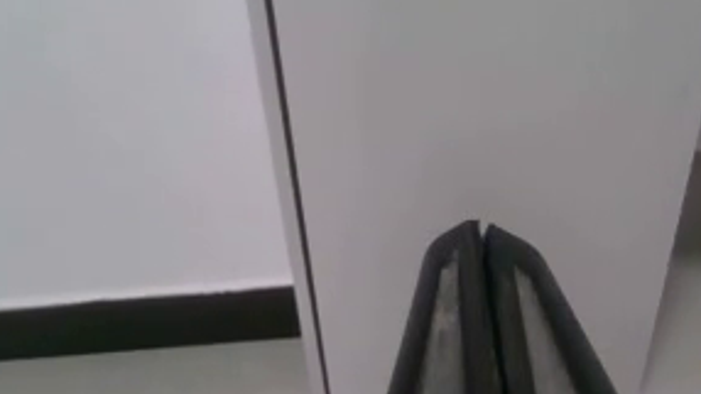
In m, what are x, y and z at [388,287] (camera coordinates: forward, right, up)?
(0.418, 0.019, -0.048)

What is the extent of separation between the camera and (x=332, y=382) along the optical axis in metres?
0.457

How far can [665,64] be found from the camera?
0.354 metres

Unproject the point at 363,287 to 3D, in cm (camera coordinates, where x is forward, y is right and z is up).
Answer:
(41.7, 0.7, -4.8)

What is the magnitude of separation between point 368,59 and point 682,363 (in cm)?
32.3

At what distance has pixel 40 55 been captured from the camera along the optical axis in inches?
22.71

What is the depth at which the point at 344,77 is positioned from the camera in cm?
35.1

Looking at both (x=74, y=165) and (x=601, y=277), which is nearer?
(x=601, y=277)

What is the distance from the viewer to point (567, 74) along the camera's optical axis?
356mm

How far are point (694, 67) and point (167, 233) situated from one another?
17.02 inches

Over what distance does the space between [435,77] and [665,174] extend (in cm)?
13.0

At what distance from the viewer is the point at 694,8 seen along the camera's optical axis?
0.341 m

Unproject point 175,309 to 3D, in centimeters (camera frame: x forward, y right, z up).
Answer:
(68.2, -14.8, -9.6)

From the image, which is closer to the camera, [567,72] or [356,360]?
[567,72]

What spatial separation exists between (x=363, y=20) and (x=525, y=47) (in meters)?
0.071

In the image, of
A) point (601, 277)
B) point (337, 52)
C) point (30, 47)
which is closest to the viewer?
point (337, 52)

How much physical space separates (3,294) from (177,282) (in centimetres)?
14.2

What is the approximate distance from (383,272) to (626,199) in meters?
0.129

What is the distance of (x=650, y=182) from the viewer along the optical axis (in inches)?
15.34

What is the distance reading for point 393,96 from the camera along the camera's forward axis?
1.173 ft

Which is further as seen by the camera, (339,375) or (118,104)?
(118,104)

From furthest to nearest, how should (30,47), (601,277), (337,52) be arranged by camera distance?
1. (30,47)
2. (601,277)
3. (337,52)

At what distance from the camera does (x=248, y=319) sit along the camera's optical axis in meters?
0.691
